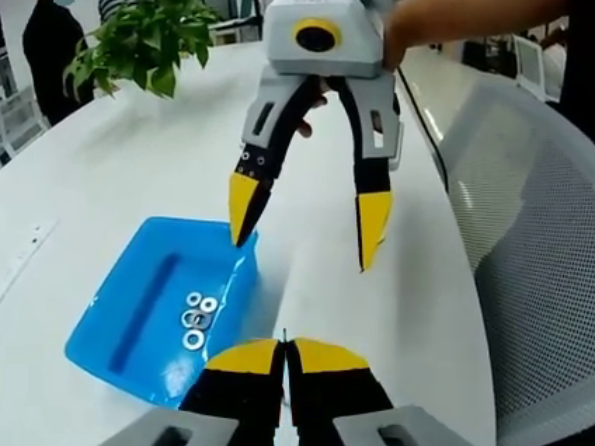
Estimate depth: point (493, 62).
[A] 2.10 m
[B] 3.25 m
[B]
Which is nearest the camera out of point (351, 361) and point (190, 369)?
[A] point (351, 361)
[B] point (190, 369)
[A]
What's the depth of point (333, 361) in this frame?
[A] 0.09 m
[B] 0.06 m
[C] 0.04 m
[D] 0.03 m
[A]
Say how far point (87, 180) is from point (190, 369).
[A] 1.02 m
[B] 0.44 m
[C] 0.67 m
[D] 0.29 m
[B]
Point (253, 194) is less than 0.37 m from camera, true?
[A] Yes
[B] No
[A]
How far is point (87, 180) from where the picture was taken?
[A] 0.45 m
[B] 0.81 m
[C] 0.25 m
[A]
